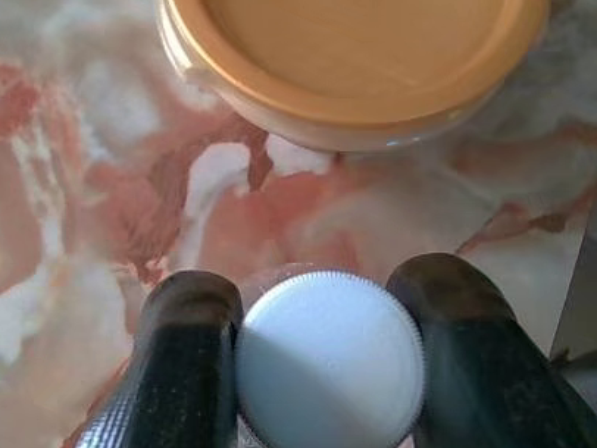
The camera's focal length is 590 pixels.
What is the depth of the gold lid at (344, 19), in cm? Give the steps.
Actual size ≈ 12.0 cm
Opposite edges: (174, 19), (544, 19)
Size in the image = 544 - 174 = 370 px
Distance from the camera = focal length × actual size / size in the image = 590 × 12.0 / 370 = 19.1 cm
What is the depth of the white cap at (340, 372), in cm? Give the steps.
Actual size ≈ 2.6 cm
Opposite edges: (237, 372), (424, 372)
Size in the image = 424 - 237 = 187 px
Distance from the camera = focal length × actual size / size in the image = 590 × 2.6 / 187 = 8.2 cm
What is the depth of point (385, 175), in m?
0.239
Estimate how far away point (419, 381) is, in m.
0.081
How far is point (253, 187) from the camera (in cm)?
23.8
